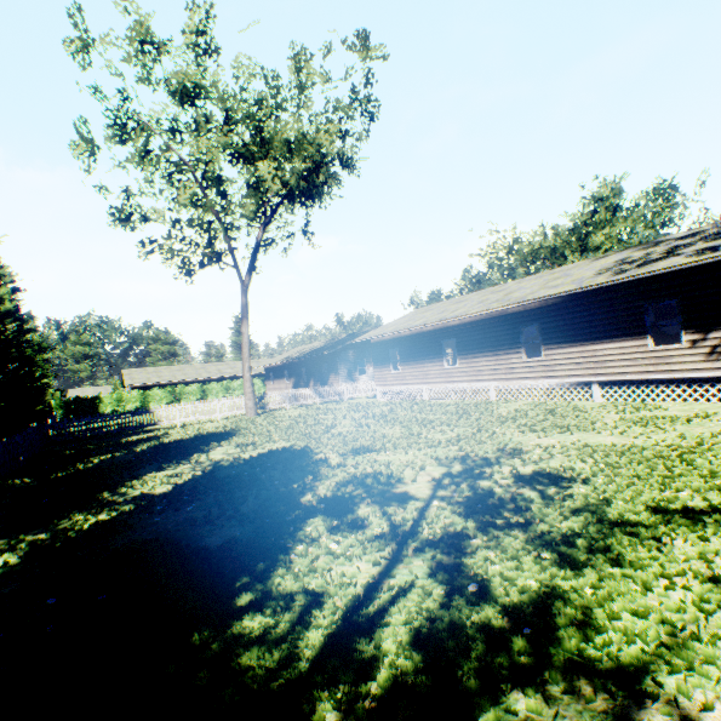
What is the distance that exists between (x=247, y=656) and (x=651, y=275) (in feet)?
48.3

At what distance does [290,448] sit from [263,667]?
31.5 feet

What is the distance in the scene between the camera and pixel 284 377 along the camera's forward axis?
47020 mm

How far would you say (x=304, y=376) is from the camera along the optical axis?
44722mm

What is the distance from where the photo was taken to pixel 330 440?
43.0 ft

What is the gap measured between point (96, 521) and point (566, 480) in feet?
27.1

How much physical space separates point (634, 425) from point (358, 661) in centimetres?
1011

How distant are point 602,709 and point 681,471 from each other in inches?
218

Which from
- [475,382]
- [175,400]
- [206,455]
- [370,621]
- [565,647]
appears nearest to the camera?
[565,647]

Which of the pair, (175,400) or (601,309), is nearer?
(601,309)

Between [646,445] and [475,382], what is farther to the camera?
[475,382]

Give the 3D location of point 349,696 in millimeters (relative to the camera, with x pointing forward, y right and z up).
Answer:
(2526, -70, -2222)

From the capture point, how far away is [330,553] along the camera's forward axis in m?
4.74

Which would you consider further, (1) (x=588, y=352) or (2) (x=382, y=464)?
(1) (x=588, y=352)

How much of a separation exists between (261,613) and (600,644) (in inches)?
113

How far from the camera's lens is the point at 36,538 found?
6346 millimetres

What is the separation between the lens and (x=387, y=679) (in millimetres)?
2681

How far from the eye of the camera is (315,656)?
291 centimetres

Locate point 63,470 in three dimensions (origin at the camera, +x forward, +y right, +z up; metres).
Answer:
(12.22, -9.25, -3.47)

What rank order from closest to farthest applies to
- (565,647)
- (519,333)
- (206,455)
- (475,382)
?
(565,647), (206,455), (519,333), (475,382)

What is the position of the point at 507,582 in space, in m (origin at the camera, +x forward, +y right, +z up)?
(3.74, 1.44, -2.18)

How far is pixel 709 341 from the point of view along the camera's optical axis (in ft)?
39.5

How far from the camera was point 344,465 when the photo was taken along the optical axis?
9.16 m
